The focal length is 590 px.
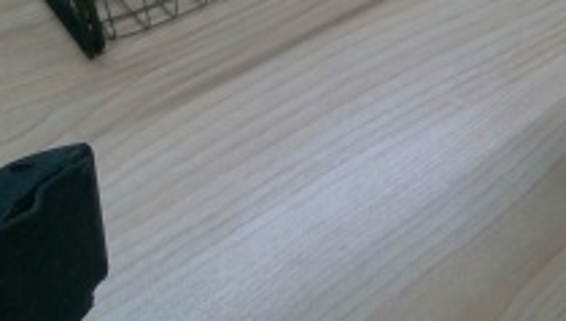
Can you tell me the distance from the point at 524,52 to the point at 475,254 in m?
0.097

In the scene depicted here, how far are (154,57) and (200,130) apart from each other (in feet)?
0.134

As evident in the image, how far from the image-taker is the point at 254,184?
0.620 ft

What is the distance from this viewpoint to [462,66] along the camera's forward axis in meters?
0.222

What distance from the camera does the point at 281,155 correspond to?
0.643ft

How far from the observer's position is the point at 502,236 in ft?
0.584

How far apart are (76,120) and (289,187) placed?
0.255ft

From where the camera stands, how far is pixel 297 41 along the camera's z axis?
228 millimetres

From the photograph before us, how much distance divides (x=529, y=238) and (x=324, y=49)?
10.2cm

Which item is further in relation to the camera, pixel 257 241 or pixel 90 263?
pixel 257 241

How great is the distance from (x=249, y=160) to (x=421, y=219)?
5.9 cm

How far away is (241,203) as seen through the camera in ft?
0.606

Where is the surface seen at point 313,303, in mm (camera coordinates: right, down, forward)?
(9, 40, 166)

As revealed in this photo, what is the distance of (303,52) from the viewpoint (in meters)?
0.225

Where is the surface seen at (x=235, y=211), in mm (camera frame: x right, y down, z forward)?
(-14, 16, 183)

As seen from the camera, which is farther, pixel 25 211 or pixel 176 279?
pixel 176 279

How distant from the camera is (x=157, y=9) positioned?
9.36 inches

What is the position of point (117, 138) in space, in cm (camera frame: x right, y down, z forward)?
(-5.5, -0.7, 19.9)

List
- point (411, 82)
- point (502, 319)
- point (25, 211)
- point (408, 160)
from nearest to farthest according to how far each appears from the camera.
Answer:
1. point (25, 211)
2. point (502, 319)
3. point (408, 160)
4. point (411, 82)

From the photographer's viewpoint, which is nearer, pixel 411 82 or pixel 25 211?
pixel 25 211

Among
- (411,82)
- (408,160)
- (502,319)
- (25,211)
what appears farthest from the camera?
(411,82)

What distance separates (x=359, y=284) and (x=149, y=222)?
66mm

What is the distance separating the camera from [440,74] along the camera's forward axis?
21.9cm
